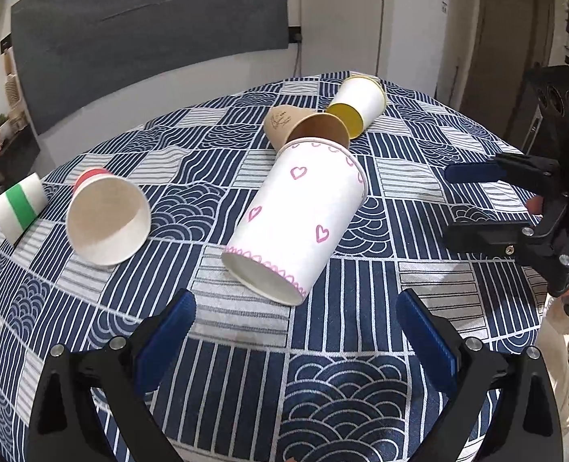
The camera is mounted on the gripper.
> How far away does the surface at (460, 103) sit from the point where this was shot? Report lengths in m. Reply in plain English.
1.991 metres, roughly.
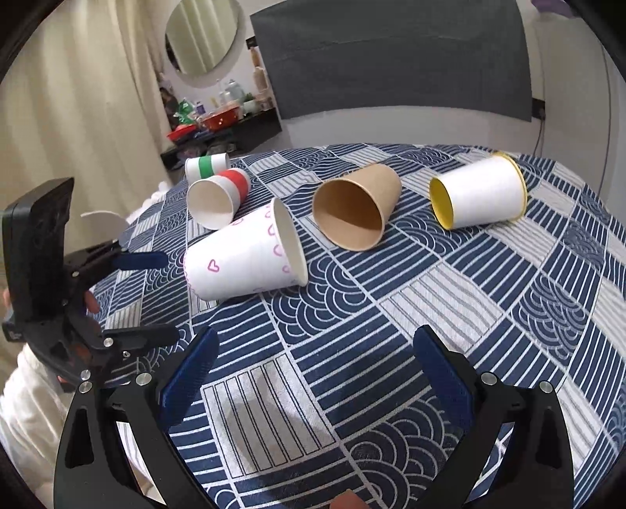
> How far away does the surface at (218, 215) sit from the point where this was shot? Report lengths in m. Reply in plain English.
0.318 metres, roughly.
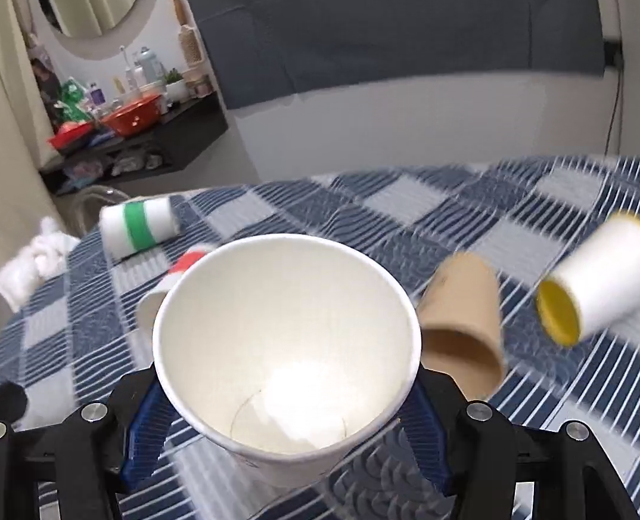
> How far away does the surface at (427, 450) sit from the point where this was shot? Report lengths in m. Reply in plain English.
0.078 metres, roughly.
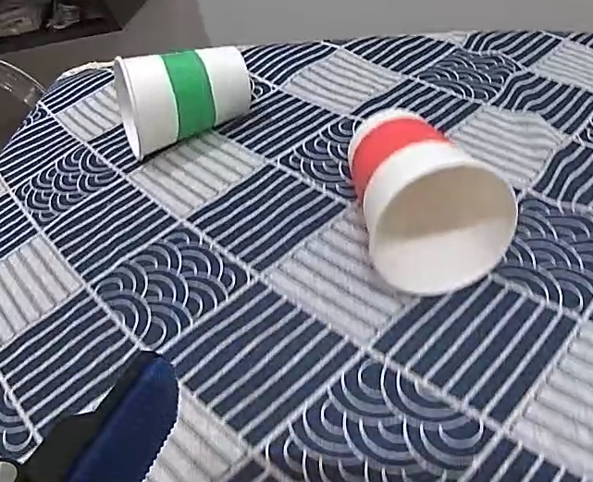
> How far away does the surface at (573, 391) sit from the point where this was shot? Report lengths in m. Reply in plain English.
0.223 metres, roughly.
